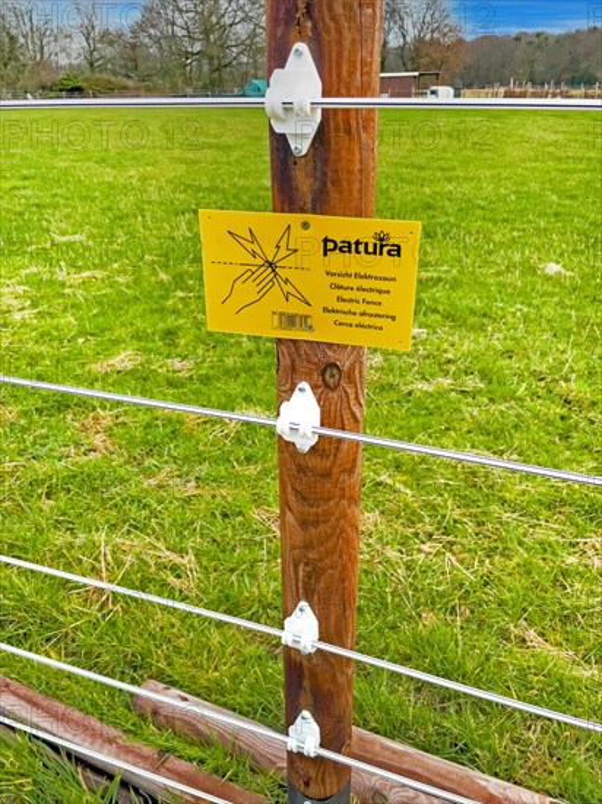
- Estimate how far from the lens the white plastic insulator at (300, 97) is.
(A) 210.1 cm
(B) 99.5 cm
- (B)
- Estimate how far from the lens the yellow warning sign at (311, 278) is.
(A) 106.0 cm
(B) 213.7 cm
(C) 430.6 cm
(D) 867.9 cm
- (A)
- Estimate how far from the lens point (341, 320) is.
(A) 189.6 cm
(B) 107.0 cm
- (B)
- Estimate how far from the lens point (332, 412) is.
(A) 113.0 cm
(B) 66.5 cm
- (A)
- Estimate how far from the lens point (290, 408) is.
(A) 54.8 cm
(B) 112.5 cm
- (B)
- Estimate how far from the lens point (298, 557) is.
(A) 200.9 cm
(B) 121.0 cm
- (B)
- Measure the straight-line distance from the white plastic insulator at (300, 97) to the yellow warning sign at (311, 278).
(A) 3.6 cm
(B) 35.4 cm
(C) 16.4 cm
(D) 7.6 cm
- (C)
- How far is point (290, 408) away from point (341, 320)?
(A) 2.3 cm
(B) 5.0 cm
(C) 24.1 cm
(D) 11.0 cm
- (D)
